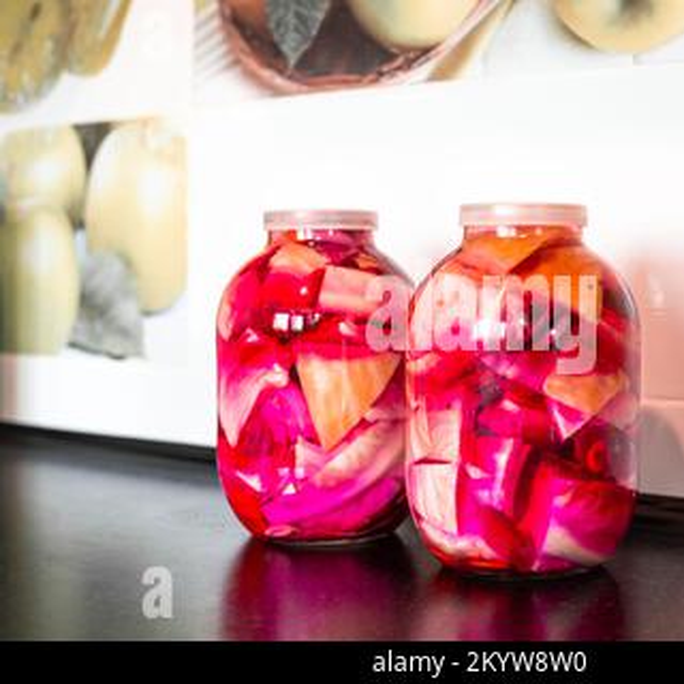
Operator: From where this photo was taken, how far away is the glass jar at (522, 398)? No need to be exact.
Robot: Roughly 1.1m
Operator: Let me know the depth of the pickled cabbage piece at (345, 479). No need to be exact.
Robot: Roughly 1.2m
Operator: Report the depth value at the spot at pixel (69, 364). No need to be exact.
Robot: Roughly 1.7m
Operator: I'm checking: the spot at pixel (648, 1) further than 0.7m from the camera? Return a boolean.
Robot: True
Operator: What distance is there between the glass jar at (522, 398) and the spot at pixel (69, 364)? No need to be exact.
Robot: Roughly 0.7m
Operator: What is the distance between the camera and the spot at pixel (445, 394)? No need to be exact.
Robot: Roughly 1.2m
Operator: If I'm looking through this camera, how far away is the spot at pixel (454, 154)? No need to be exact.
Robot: Roughly 1.4m
